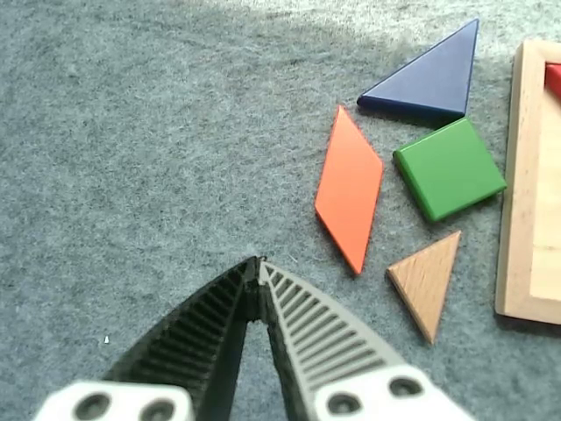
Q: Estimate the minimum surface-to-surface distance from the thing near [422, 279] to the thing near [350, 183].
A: 0.011 metres
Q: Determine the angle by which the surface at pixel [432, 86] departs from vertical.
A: 89°
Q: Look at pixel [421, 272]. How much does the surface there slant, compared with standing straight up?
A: 89°
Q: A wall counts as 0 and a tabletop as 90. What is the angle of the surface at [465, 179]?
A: 89°
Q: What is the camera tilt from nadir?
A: 10°
